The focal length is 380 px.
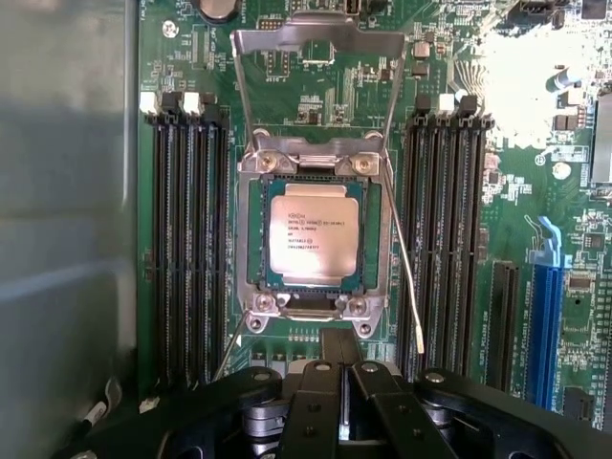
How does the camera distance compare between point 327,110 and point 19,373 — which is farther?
point 327,110

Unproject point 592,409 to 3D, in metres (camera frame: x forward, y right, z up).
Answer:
(0.182, 0.141, -0.086)

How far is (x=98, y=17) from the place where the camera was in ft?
0.52

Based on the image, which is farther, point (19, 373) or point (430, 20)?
point (430, 20)

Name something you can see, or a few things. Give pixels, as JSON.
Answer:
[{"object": "cpu cover", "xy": [316, 40]}]

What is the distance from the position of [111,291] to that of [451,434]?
158 millimetres

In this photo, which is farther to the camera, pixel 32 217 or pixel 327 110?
pixel 327 110

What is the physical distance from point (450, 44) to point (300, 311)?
0.15 metres

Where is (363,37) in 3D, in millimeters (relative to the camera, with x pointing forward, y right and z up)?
(126, 20, 66)

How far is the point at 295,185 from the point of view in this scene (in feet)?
0.59

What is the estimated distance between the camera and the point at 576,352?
189 mm

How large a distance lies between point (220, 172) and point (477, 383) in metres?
0.14

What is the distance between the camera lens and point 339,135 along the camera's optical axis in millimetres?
185

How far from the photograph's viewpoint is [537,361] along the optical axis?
0.601ft

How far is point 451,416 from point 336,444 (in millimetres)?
41

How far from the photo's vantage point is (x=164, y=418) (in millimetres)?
84

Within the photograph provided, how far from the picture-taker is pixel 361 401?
0.321ft

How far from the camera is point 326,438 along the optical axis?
0.244ft
